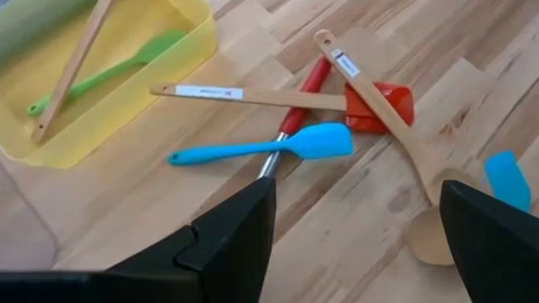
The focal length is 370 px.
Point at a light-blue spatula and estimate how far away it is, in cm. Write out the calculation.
Pixel: (264, 146)
Edge pixels: (171, 154), (350, 138)
Apparent span = sqrt((350 - 171)^2 + (154 - 138)^2) = 180 px
Physical span: about 20.2 cm
Depth = focal length * physical span / apparent span = 370 * 20.2 / 180 = 41.5 cm
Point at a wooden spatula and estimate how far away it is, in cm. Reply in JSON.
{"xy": [422, 156], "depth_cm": 41.9}
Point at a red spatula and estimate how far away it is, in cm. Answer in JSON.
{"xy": [246, 96], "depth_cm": 41.3}
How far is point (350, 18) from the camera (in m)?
0.50
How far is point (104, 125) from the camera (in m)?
0.41
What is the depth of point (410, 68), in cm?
47.6
